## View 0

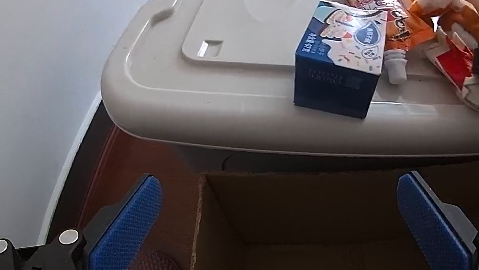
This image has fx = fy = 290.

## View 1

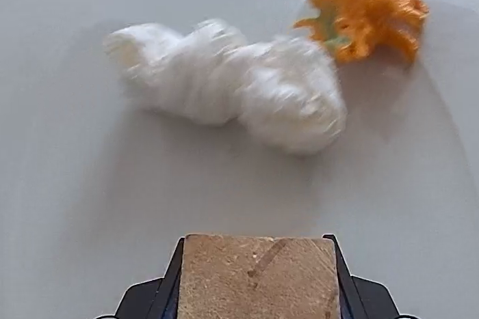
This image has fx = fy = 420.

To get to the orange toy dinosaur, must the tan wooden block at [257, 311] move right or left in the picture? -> right
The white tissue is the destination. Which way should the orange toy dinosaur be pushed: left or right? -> left
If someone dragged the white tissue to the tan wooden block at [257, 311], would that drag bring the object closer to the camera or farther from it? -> closer
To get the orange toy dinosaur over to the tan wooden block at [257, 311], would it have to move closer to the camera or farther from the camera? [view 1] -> closer
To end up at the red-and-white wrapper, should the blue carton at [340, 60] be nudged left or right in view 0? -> right
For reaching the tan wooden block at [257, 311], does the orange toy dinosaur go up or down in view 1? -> down
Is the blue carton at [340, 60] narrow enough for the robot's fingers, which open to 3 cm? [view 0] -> nope
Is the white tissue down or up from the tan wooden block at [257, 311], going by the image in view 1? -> up
